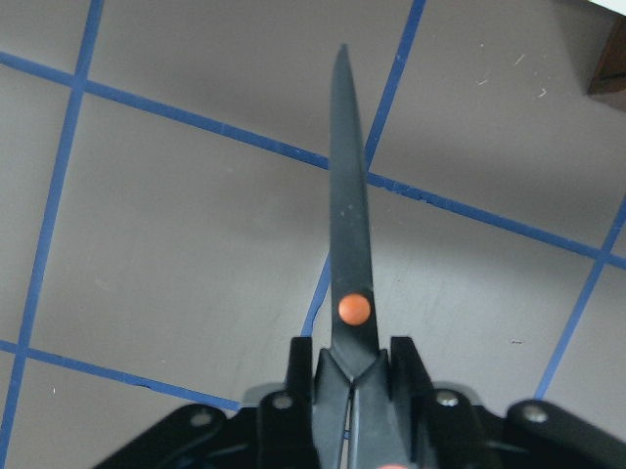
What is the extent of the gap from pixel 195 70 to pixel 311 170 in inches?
4.91

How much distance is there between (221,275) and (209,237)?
1.36 inches

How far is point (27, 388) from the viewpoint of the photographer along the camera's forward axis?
0.407m

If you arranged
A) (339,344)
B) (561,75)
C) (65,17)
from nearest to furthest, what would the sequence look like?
(339,344), (65,17), (561,75)

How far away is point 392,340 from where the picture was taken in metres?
0.157

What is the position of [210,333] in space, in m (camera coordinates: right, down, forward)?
(-0.096, 0.090, 0.408)

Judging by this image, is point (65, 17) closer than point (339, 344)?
No

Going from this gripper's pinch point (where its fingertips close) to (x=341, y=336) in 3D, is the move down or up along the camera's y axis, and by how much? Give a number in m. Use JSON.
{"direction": "up", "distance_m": 0.024}

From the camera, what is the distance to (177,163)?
0.381m

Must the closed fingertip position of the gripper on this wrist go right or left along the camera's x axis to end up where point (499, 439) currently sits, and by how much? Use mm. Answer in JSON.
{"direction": "right", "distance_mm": 31}

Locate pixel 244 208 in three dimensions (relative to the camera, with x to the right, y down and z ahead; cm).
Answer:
(-6.3, -2.1, 39.0)

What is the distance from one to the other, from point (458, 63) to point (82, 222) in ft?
1.133

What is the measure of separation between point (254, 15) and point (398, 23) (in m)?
0.117

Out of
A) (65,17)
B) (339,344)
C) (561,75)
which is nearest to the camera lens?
(339,344)

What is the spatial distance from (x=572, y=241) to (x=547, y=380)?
0.446 feet

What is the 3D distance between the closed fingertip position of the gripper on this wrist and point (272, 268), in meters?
0.247

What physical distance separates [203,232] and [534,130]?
0.300m

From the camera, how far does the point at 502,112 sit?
1.272 feet

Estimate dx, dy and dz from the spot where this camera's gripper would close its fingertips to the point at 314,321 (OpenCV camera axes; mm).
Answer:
(-14, 22, 250)

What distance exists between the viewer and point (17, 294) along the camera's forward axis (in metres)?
0.393

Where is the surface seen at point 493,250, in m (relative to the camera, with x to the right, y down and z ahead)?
(0.159, 0.015, 0.408)

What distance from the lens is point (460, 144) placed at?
390 mm

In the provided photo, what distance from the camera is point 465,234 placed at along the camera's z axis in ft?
1.325

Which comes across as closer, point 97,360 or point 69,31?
point 69,31

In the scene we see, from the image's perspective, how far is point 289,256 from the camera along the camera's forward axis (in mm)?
399

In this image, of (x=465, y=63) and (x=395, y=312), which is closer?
(x=465, y=63)

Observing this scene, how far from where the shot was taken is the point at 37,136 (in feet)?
1.219
